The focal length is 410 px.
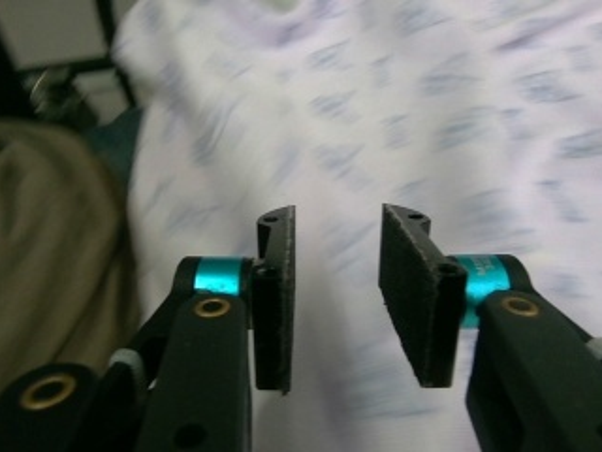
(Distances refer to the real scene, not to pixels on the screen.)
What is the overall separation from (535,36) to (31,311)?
34.2cm

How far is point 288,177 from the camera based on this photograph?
205 millimetres

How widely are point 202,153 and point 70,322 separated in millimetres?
125

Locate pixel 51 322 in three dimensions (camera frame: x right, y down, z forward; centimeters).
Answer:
(-14.0, 5.4, 22.6)

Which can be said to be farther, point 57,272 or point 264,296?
point 57,272

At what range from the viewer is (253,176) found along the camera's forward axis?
20.8cm

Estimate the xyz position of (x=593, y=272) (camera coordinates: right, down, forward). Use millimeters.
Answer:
(118, 19, 165)

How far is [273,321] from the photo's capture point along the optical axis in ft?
0.257

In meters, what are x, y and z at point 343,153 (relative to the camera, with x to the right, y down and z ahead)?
(0.022, -0.038, 0.213)

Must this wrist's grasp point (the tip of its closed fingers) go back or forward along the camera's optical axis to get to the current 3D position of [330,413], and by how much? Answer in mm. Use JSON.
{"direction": "forward", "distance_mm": 33}

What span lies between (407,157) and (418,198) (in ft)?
0.089

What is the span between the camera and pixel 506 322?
6.4cm

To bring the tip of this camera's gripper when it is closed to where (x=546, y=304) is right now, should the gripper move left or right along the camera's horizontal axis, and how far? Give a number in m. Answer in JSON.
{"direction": "right", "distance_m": 0.034}

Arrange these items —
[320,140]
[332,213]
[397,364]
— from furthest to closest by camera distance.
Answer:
[320,140]
[332,213]
[397,364]

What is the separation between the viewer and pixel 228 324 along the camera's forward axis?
65 millimetres

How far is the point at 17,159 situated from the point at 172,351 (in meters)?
0.269

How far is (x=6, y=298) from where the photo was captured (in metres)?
0.212

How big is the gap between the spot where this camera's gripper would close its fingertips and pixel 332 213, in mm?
79

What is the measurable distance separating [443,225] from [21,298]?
0.720ft

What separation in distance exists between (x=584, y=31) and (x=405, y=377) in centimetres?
25.5

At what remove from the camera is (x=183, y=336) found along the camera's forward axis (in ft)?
0.205

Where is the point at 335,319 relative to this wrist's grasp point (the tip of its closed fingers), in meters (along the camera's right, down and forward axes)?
(0.006, 0.030, 0.049)

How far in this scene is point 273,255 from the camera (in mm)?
83

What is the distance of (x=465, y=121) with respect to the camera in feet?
0.722

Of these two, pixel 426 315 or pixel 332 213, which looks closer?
pixel 426 315

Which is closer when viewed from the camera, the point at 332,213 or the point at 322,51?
the point at 332,213

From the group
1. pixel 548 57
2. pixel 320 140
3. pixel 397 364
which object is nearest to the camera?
pixel 397 364
